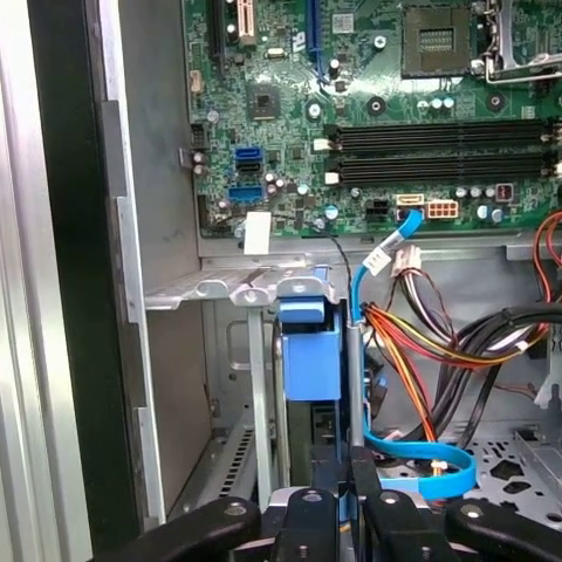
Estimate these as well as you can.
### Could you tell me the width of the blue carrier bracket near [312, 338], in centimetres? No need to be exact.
2 centimetres

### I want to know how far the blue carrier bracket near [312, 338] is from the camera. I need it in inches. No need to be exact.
7 inches

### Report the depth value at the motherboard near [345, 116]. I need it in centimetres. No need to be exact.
30 centimetres

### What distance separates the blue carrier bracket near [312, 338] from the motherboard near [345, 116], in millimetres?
180 millimetres

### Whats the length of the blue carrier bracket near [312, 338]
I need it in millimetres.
40 millimetres

